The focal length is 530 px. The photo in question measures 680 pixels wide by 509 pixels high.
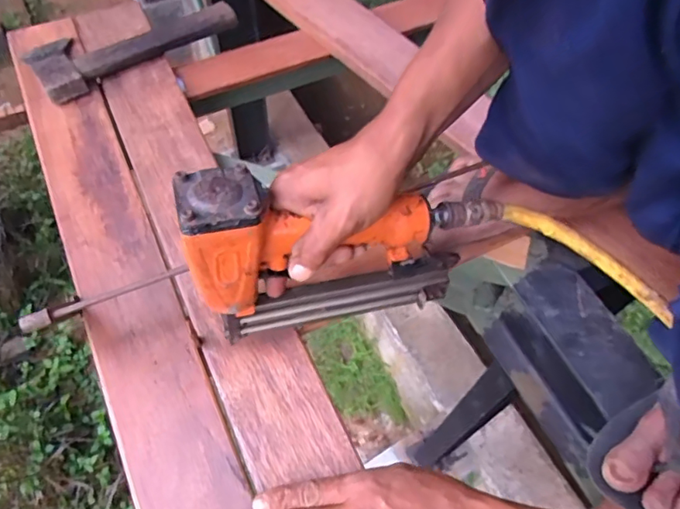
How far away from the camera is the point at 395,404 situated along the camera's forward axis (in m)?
2.85

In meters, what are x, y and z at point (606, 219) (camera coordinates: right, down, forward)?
(0.282, -0.037, 0.568)

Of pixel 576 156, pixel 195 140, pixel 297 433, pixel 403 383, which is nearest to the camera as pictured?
pixel 576 156

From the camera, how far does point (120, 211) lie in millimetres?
568

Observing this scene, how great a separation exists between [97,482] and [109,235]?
2410 mm

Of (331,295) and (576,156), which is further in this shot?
(331,295)

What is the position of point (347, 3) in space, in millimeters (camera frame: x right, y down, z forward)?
(10, -361, 761)

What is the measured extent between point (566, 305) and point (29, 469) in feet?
8.47

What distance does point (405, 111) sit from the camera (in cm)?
37.6

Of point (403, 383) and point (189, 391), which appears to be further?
point (403, 383)

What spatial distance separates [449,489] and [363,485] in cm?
6.6

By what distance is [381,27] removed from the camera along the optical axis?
28.86 inches

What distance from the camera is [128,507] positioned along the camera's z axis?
2.41 meters

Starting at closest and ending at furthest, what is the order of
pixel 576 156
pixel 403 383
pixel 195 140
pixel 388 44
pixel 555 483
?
pixel 576 156
pixel 195 140
pixel 388 44
pixel 555 483
pixel 403 383

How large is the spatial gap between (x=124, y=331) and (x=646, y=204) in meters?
0.47

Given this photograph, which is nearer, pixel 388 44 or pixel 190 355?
pixel 190 355

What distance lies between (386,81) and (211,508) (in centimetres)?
52.2

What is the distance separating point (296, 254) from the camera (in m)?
0.40

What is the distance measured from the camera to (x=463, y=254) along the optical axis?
58.4 centimetres

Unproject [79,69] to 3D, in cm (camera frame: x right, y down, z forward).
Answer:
(-32.1, -22.8, 64.7)

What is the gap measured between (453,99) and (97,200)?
39.8cm

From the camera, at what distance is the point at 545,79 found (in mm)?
323

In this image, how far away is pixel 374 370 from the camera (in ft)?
9.53
